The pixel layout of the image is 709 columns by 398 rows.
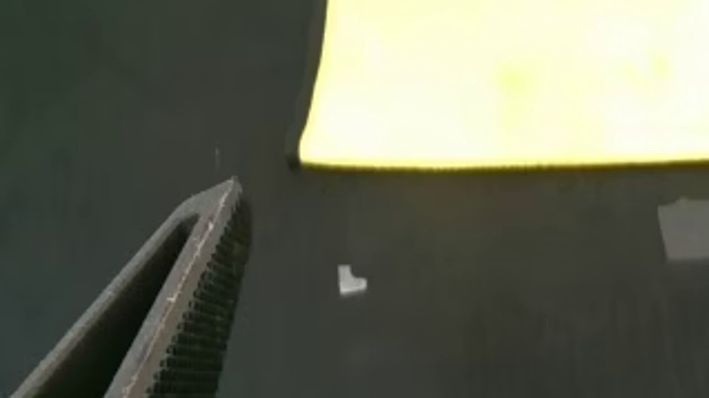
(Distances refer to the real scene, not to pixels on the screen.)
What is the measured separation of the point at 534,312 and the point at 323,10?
241 millimetres

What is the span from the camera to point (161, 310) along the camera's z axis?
0.095 metres

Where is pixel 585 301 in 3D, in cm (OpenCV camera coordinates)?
(10.1, 4.4, 30.1)

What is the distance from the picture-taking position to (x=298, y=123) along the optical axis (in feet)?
1.287

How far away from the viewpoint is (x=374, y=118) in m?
0.384

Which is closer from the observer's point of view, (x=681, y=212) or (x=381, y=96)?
(x=681, y=212)

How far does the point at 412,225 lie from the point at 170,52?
197 mm

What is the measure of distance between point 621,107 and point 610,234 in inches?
3.28

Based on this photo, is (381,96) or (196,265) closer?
(196,265)

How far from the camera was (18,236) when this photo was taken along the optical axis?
1.208 feet

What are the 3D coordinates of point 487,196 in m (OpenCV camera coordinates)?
(0.066, -0.001, 0.346)

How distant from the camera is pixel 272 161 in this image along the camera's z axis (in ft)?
1.245

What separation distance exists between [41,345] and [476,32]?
278 millimetres

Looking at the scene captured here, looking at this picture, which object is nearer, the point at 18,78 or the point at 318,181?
the point at 318,181

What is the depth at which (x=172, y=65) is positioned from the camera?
439 millimetres

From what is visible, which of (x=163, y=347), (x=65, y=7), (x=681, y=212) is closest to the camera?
(x=163, y=347)

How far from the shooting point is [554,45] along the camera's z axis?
0.406 meters

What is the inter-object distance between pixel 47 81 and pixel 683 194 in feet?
1.166

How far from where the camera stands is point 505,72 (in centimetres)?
39.6

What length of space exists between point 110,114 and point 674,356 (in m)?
0.318

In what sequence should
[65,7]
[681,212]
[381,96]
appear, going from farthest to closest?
1. [65,7]
2. [381,96]
3. [681,212]

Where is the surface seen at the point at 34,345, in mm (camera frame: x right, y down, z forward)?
(-137, 65, 326)

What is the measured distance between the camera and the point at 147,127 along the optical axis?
1.338ft
